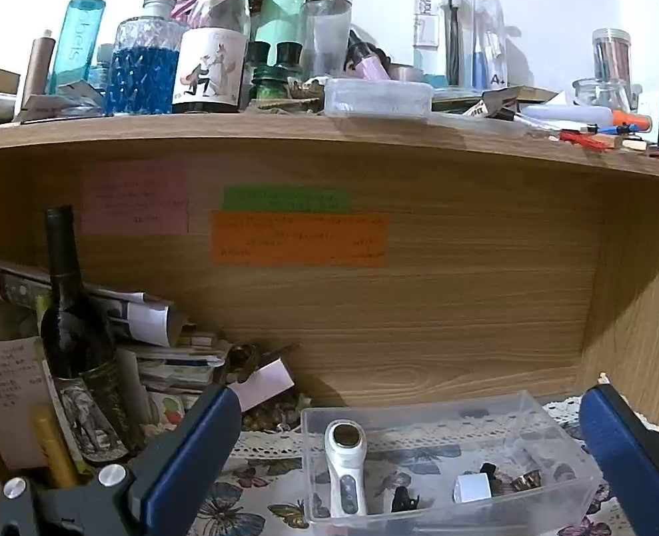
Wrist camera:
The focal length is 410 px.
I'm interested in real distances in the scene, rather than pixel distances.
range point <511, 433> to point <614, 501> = 161 millimeters
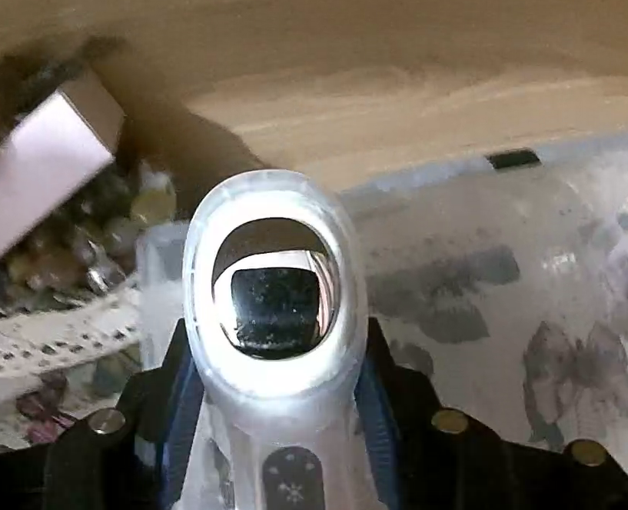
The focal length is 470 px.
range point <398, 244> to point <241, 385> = 158 millimeters
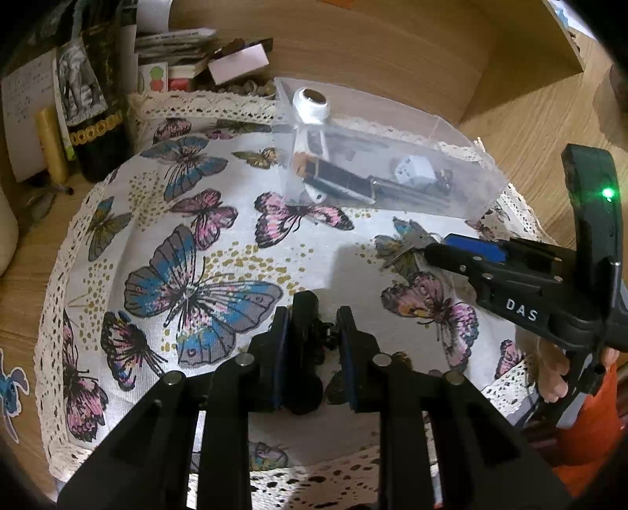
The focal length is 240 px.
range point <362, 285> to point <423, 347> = 61 millimeters
